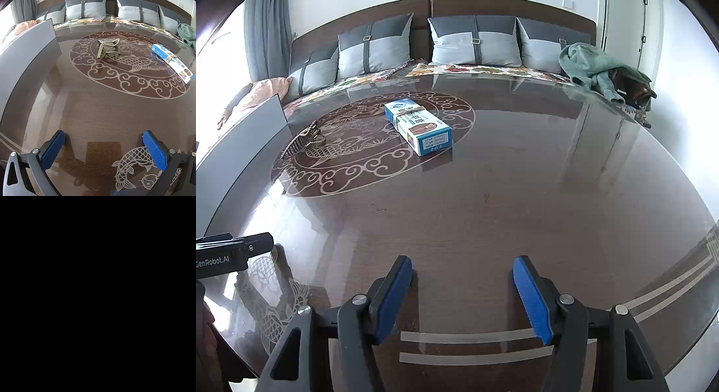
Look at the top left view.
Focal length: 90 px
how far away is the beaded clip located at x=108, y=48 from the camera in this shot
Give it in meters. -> ~0.219 m
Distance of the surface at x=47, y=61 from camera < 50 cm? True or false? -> True
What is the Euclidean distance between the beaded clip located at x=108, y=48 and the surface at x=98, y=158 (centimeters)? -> ~23.9 cm
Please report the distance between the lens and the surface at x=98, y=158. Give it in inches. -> ~3.8 in
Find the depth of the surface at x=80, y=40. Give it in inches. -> ~10.3 in
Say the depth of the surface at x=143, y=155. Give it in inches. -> ~3.6 in
